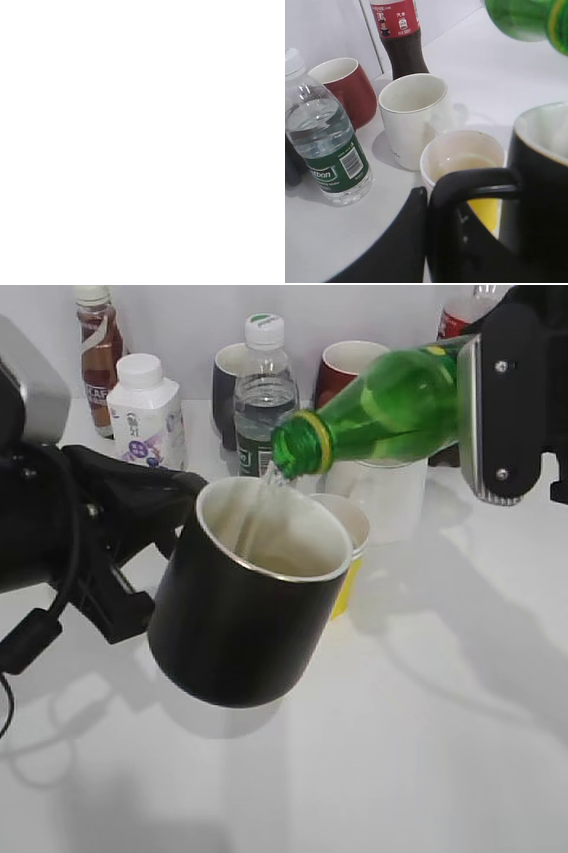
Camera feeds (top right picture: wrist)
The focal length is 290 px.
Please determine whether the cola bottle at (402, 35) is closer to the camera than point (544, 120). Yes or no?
No.
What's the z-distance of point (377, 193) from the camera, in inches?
13.5 in.
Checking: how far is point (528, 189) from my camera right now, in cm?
8.6 cm.
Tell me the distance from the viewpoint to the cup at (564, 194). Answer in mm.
77 mm.
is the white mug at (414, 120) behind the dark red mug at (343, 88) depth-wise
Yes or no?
No.
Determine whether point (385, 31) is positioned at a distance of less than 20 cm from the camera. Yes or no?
No.
